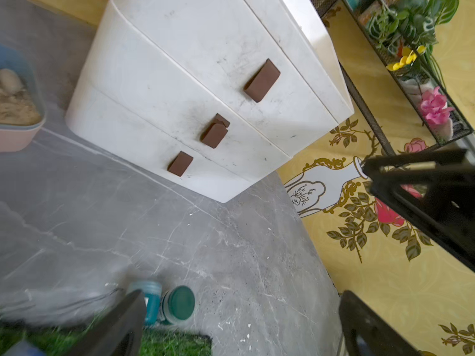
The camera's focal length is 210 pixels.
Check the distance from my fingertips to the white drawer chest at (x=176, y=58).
~205 millimeters
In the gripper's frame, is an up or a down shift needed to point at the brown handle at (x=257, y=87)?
Up
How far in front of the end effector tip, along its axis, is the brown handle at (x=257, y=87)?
~177 millimeters
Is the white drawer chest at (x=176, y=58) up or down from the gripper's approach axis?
Up
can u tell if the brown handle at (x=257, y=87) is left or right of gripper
Right
